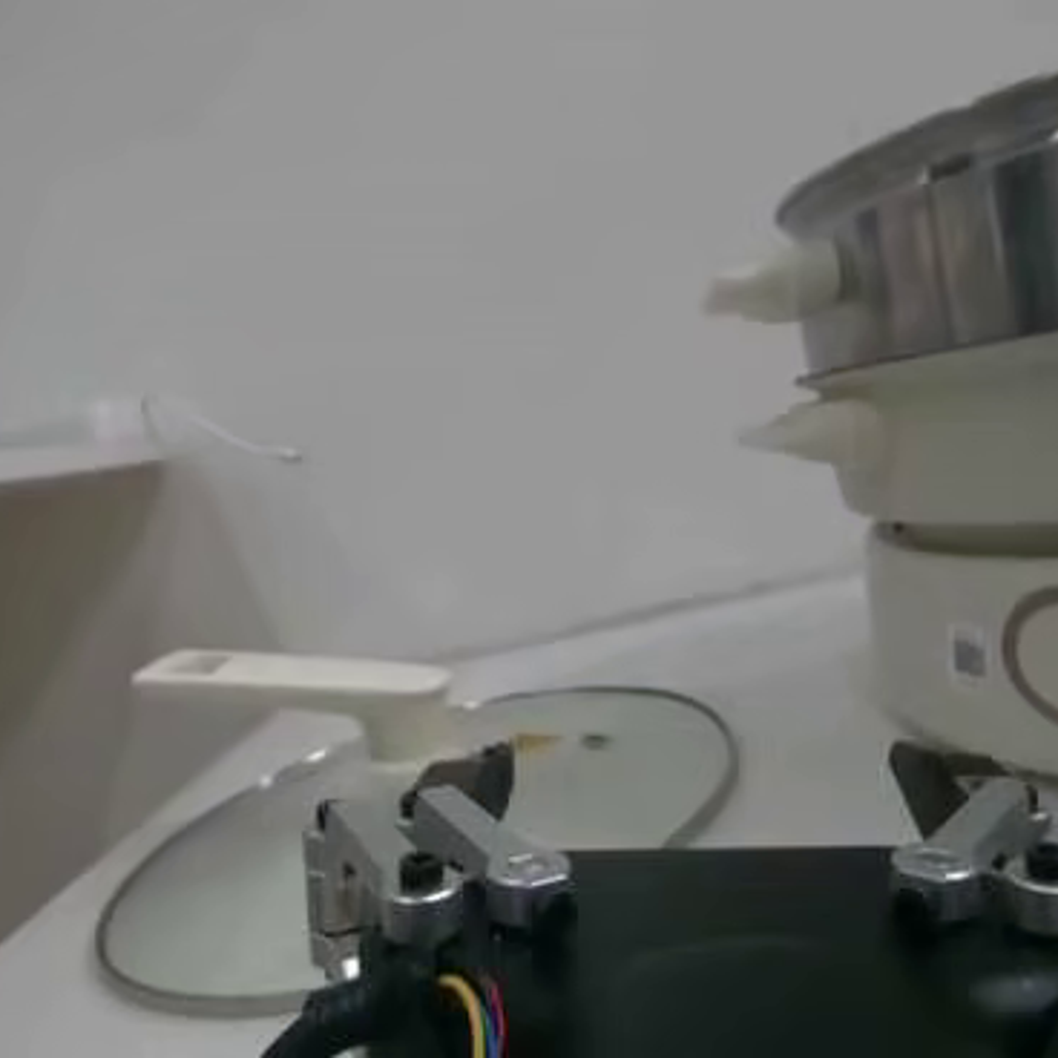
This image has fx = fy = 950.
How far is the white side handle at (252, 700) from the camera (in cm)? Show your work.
Actual size ≈ 14.0 cm
Opposite edges: (138, 691), (447, 716)
Apparent size = √((447 − 138)² + (716 − 691)²) = 310 px
Distance from the camera = focal length × actual size / apparent size = 950 × 14.0 / 310 = 42.9 cm
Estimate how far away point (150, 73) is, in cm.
67.3
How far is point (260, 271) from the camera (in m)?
0.696
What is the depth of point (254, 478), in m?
0.720
